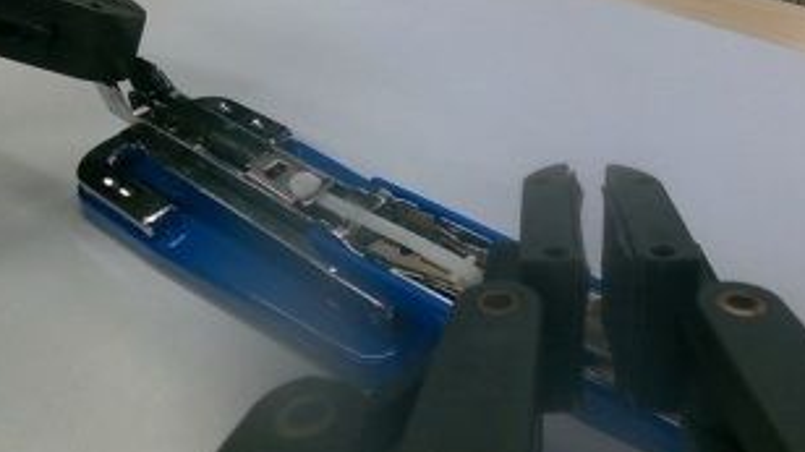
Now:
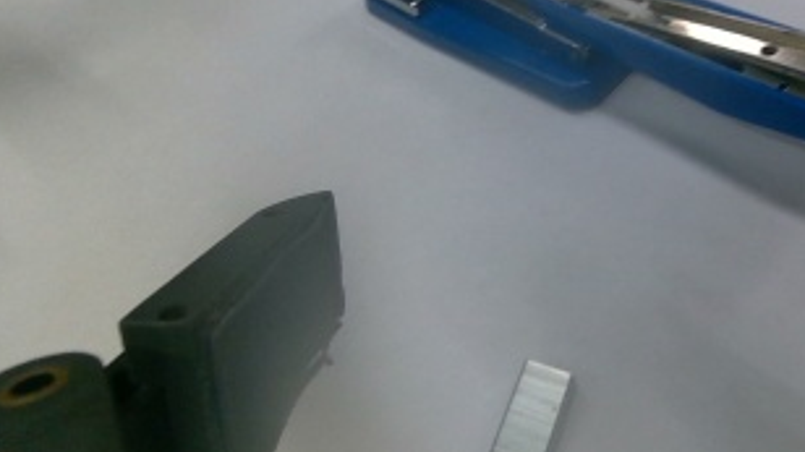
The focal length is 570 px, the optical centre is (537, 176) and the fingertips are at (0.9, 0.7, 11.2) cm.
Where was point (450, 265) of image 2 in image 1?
out of view
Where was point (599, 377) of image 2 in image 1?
out of view
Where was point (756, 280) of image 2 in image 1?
out of view
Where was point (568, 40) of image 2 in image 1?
[366, 294]
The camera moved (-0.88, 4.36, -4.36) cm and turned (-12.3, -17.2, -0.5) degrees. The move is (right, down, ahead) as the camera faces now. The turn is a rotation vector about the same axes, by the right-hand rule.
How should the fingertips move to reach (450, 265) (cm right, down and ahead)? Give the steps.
Same point in image 1: out of view, so can't triangulate
Depth ≈ 17.2 cm
Right of the camera = (x − centre x) × depth / focal length = (450 − 537) × 17.2 / 570 = -2.6 cm
Down from the camera = (y − centre y) × depth / focal length = (265 − 176) × 17.2 / 570 = 2.7 cm
Offset = (right, down, depth) − fingertips = (-2.6, 2.7, 17.2) − (0.9, 0.7, 11.2) = (-3.5, 2.0, 6.0) cm
Would the fingertips close on that exact spot? no
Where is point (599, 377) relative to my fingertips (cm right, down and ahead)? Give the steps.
Same point in image 1: out of view, so can't triangulate
Depth ≈ 14.4 cm
Right of the camera = (x − centre x) × depth / focal length = (599 − 537) × 14.4 / 570 = 1.6 cm
Down from the camera = (y − centre y) × depth / focal length = (377 − 176) × 14.4 / 570 = 5.1 cm
Offset = (right, down, depth) − fingertips = (1.6, 5.1, 14.4) − (0.9, 0.7, 11.2) = (0.7, 4.4, 3.2) cm
Would the fingertips close on that exact spot? no
